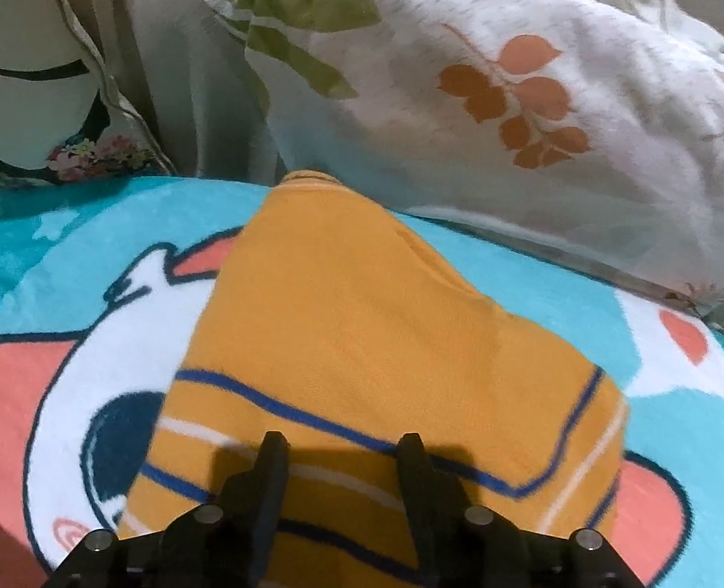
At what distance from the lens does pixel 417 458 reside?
99mm

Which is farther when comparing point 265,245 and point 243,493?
point 265,245

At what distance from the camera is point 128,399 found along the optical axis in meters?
0.176

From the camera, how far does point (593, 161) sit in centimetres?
16.9

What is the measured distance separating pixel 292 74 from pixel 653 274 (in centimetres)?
28.0

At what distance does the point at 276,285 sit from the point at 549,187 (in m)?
0.164

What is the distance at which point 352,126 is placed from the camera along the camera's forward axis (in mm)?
213

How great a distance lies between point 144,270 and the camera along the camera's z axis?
0.742ft

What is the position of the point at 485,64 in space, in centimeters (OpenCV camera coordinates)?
(6.0, -11.3, 15.1)

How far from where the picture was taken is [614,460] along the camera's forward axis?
136 mm

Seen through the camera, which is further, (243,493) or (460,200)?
(460,200)

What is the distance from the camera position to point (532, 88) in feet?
0.498

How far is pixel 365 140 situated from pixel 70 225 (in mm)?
259

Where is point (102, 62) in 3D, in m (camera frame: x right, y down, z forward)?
(-0.193, -0.190, 0.198)

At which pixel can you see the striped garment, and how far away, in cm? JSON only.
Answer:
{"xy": [372, 389], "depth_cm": 14.0}

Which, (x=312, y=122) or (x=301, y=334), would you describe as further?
(x=312, y=122)

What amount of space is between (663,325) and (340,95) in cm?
28.1

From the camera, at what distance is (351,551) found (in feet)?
0.311
